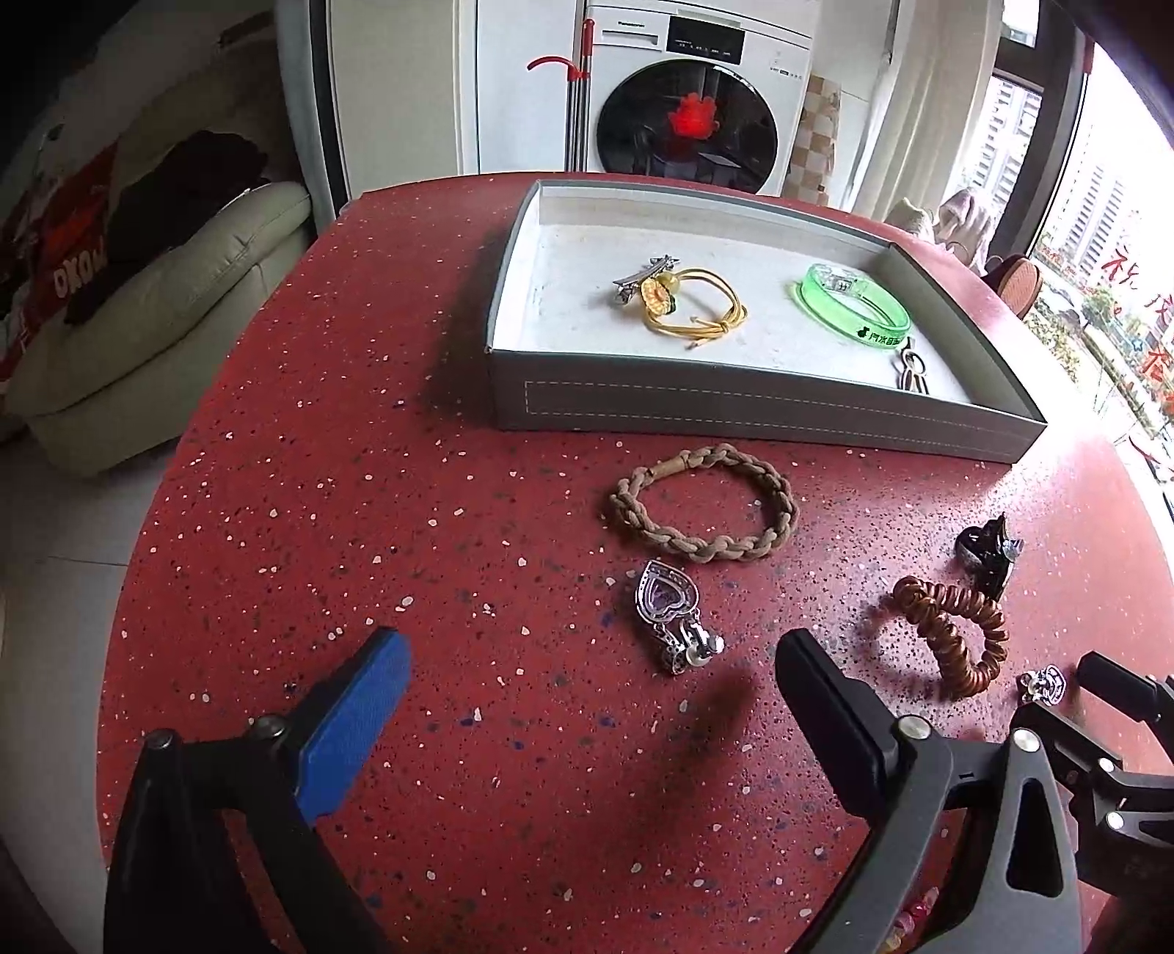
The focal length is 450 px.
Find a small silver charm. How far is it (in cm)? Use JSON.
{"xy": [666, 594], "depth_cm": 12.8}
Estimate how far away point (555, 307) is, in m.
0.211
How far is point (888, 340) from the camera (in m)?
0.211
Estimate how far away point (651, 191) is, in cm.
26.0
